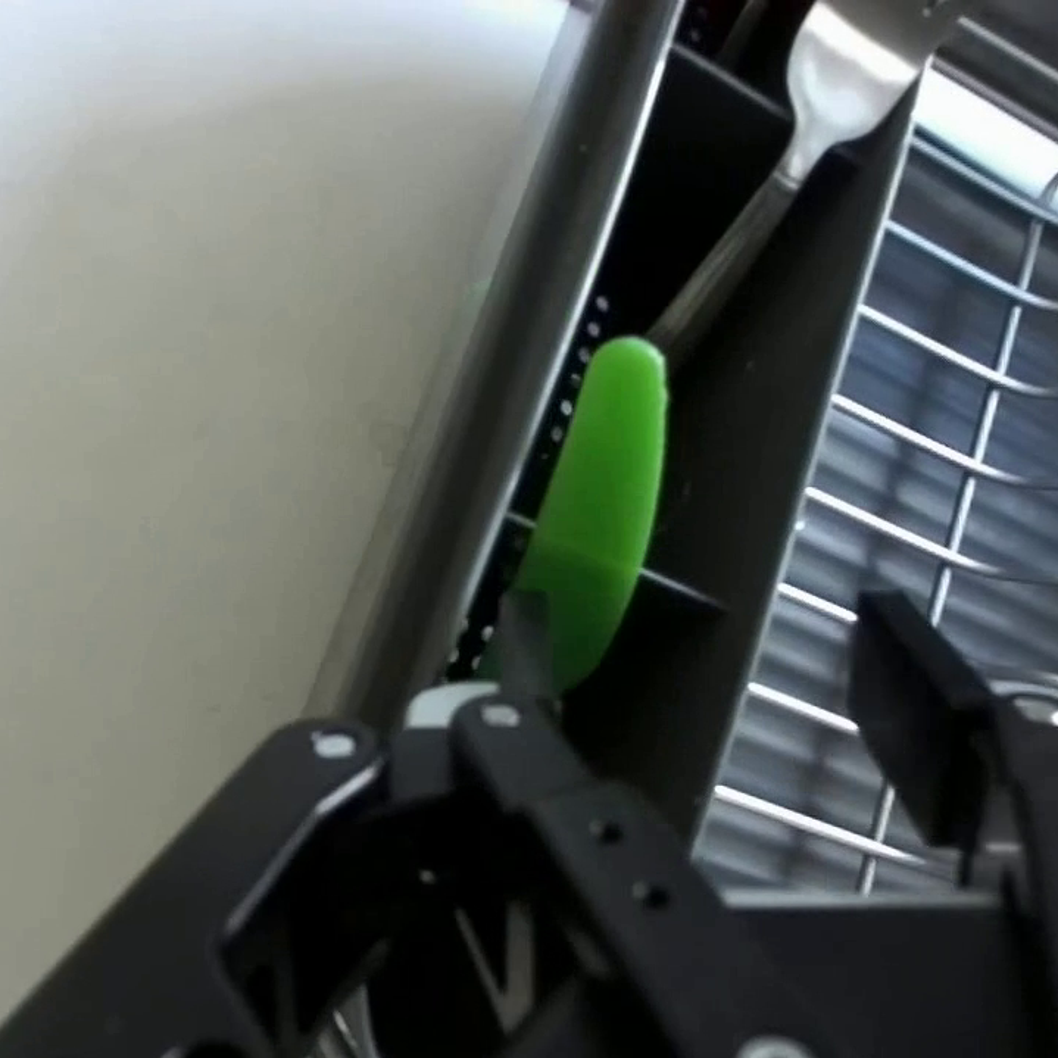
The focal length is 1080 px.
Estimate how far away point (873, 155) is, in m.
0.22
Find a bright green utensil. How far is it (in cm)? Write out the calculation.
Location: (605, 471)
Opposite edges: (545, 495), (652, 531)
Size in the image = sqrt((652 - 545)**2 + (531 - 495)**2) = 113 px
True size ~ 1.9 cm
Distance from the camera = focal length * true size / size in the image = 1080 * 1.9 / 113 = 18.2 cm
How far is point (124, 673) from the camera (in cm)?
30.3
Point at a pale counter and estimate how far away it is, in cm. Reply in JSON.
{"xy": [77, 370], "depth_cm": 30.7}
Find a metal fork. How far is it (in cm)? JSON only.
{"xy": [846, 89], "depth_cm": 21.1}
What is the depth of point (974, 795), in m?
0.13
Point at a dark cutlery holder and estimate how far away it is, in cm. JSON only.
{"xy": [739, 589], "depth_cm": 19.7}
